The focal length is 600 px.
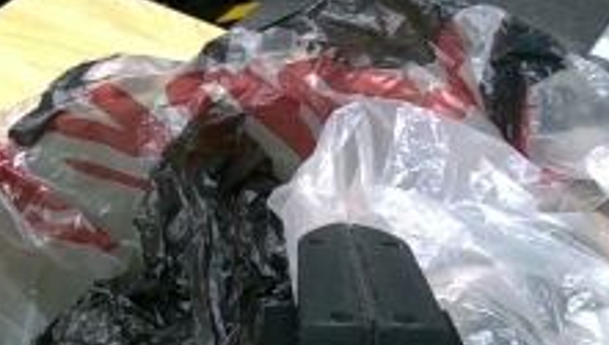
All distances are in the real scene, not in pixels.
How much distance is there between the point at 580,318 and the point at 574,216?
37 millimetres

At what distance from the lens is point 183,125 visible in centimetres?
21.4

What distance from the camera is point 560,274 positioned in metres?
0.150

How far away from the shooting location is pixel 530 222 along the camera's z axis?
0.542ft

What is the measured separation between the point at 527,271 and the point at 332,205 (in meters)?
0.054

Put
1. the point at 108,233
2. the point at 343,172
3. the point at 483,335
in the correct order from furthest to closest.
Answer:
the point at 108,233
the point at 343,172
the point at 483,335

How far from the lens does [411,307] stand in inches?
3.24

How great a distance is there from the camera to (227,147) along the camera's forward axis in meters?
0.210

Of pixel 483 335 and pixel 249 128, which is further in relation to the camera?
pixel 249 128

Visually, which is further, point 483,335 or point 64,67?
point 64,67

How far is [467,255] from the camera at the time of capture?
0.489 ft

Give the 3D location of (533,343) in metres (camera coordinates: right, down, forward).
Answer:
(0.052, 0.039, 0.133)

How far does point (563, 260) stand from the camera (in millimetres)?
154

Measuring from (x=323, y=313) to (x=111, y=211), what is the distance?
14.6 centimetres

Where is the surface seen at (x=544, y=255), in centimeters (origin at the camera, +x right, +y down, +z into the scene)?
(6.2, 2.2, 15.4)

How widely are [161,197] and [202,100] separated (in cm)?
3.7

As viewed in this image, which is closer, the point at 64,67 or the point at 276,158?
the point at 276,158

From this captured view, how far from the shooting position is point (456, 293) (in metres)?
0.139

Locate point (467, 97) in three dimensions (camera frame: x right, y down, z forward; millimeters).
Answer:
(54, -24, 205)

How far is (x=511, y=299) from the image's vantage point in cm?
13.9

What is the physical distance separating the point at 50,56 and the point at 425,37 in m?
0.442

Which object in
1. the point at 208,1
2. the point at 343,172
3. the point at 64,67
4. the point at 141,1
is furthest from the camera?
the point at 208,1
